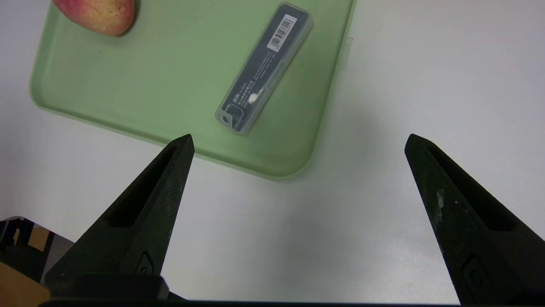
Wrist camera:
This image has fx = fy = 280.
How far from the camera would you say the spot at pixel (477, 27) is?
21.7 centimeters.
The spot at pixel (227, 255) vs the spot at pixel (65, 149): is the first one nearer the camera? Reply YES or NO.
YES.
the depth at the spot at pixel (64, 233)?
33.0 centimeters.
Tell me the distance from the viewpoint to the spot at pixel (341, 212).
23.6 centimeters.
